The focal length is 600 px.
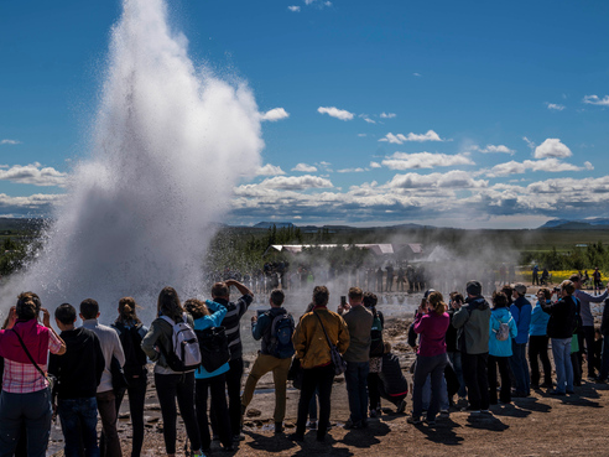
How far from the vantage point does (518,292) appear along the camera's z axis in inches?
406

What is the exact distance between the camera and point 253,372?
8.85 meters

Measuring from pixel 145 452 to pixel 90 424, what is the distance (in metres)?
2.46

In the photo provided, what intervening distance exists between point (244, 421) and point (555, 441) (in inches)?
188

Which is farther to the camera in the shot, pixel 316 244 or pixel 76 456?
pixel 316 244

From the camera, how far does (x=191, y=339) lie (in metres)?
6.77

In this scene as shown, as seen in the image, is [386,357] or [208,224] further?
[208,224]

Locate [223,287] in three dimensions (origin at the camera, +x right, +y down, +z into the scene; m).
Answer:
(-1.04, 0.76, 7.68)

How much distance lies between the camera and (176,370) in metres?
6.80

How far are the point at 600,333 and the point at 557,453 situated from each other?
6.43m

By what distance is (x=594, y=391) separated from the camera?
37.1 feet

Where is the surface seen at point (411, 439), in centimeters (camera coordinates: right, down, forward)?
(150, 296, 842)

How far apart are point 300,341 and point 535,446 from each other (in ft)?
11.0

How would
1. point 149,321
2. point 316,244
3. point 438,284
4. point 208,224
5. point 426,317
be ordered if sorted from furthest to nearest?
point 316,244 → point 438,284 → point 208,224 → point 149,321 → point 426,317

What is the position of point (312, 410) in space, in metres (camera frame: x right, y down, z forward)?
(0.12, 2.74, 9.02)

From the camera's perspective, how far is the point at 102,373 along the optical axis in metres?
6.28

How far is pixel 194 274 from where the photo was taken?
23387 millimetres

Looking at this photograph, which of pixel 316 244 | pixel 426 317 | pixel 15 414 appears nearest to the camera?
pixel 15 414

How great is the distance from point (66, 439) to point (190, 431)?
158 cm

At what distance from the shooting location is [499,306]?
9701 mm

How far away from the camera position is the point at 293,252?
71.4 m

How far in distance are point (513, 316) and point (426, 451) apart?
3887 mm
